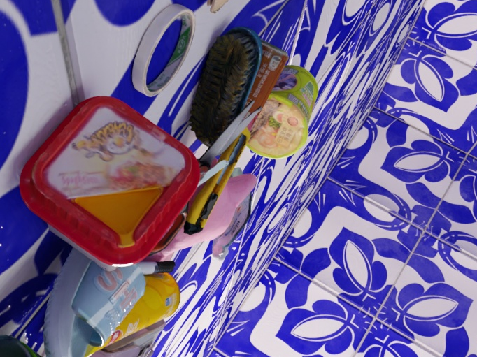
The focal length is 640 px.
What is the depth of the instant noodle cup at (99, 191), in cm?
53.2
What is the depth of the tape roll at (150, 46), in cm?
58.6
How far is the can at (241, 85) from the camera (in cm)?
82.2
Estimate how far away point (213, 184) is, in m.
0.781
